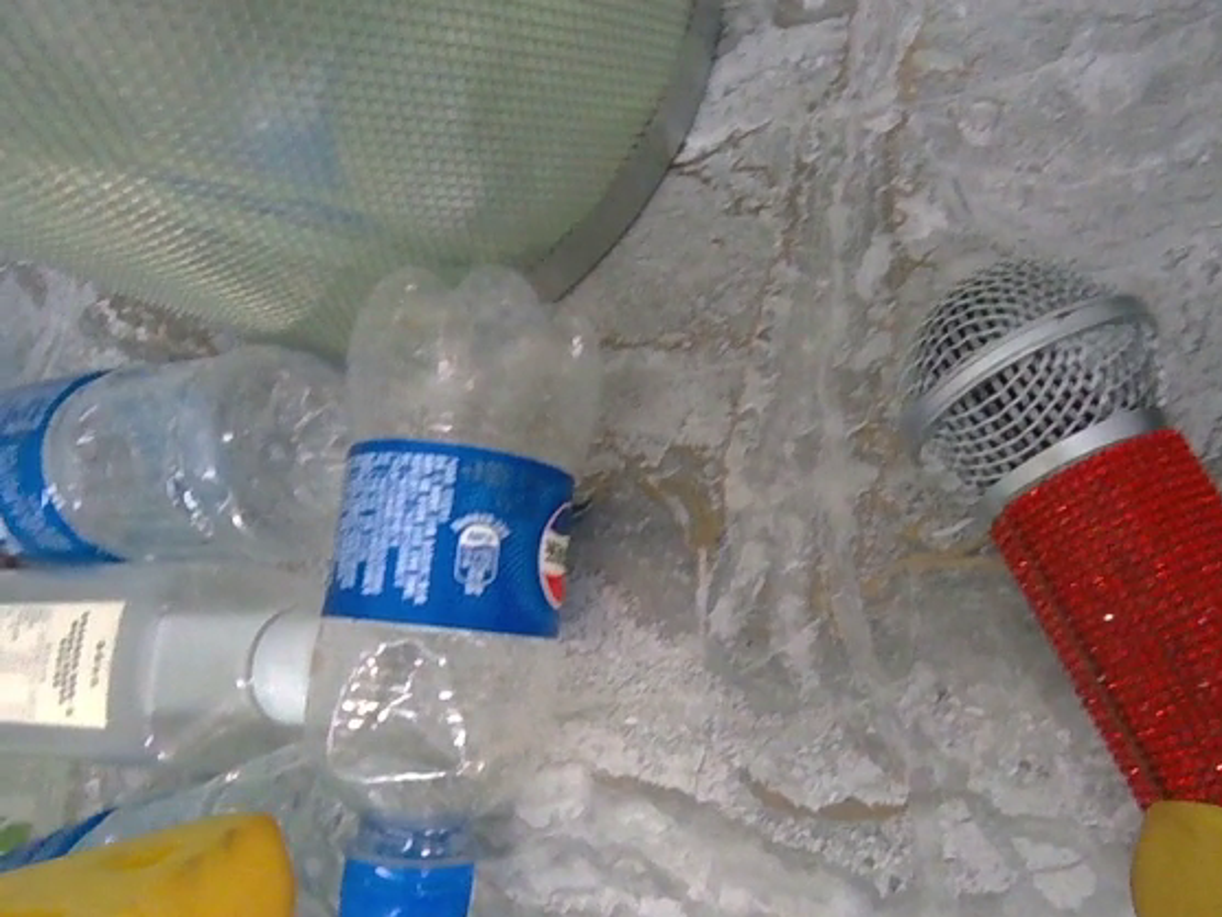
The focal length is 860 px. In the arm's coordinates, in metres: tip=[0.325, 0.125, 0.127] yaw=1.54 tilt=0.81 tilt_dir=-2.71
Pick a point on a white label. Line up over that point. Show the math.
White label: pixel (55, 646)
Spot straight below the gripper: (926, 800)
Gap right in the image ≈ -0.218 m
Gap up in the image ≈ 0.043 m
Image right, in the arm's axes = (cos(yaw), sin(yaw)) = (cos(1.54), sin(1.54)) = (0.031, 1.000)
Image up, in the arm's axes = (-sin(yaw), cos(yaw)) = (-1.000, 0.031)
Move = gap right × image right + gap up × image up = -0.218 × (0.031, 1.000) + 0.043 × (-1.000, 0.031) = (-0.050, -0.217) m
Goal = tip + move = (0.325, 0.125) + (-0.050, -0.217) = (0.275, -0.092) m
Distance to move = √((-0.050)² + (-0.217)²) = 0.223 m
Already lined up (within 0.02 m)? 0.223 ≥ 0.02, so no
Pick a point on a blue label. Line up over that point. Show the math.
Blue label: pixel (455, 531)
Spot straight below the gripper: (926, 800)
Gap right in the image ≈ -0.086 m
Gap up in the image ≈ 0.059 m
Image right, in the arm's axes = (cos(yaw), sin(yaw)) = (cos(1.54), sin(1.54)) = (0.031, 1.000)
Image up, in the arm's axes = (-sin(yaw), cos(yaw)) = (-1.000, 0.031)
Move = gap right × image right + gap up × image up = -0.086 × (0.031, 1.000) + 0.059 × (-1.000, 0.031) = (-0.062, -0.084) m
Goal = tip + move = (0.325, 0.125) + (-0.062, -0.084) = (0.263, 0.041) m
Distance to move = √((-0.062)² + (-0.084)²) = 0.104 m
Already lined up (within 0.02 m)? 0.104 ≥ 0.02, so no
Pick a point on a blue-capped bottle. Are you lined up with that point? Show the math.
Blue-capped bottle: pixel (470, 385)
Spot straight below the gripper: (926, 800)
Gap right in the image ≈ -0.080 m
Gap up in the image ≈ 0.092 m
Image right, in the arm's axes = (cos(yaw), sin(yaw)) = (cos(1.54), sin(1.54)) = (0.031, 1.000)
Image up, in the arm's axes = (-sin(yaw), cos(yaw)) = (-1.000, 0.031)
Move = gap right × image right + gap up × image up = -0.080 × (0.031, 1.000) + 0.092 × (-1.000, 0.031) = (-0.094, -0.077) m
Goal = tip + move = (0.325, 0.125) + (-0.094, -0.077) = (0.231, 0.048) m
Distance to move = √((-0.094)² + (-0.077)²) = 0.122 m
Lined up (within 0.02 m)? 0.122 ≥ 0.02, so no
